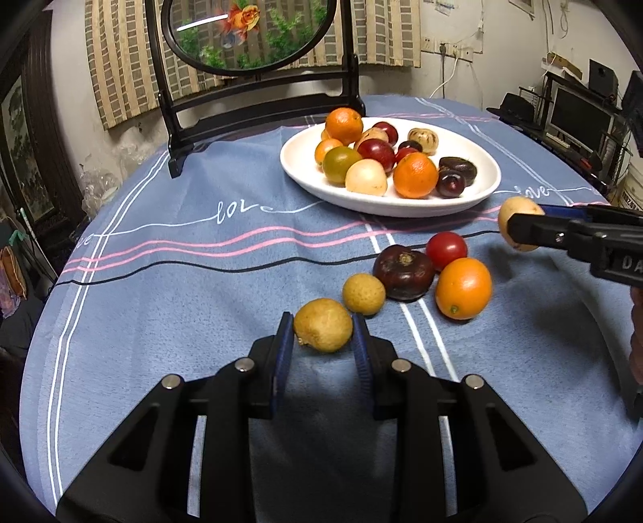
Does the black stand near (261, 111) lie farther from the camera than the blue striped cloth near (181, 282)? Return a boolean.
true
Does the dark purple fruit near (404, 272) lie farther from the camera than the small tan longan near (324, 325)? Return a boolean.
true
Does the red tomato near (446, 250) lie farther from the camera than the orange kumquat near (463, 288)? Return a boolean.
true
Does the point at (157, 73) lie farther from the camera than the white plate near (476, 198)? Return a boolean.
true
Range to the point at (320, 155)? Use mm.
Measured from the camera, the point at (320, 155) is 257 millimeters away.
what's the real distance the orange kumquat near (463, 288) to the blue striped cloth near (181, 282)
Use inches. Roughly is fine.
The real-world distance between the orange kumquat near (463, 288) and the blue striped cloth near (181, 282) is approximately 8 inches.
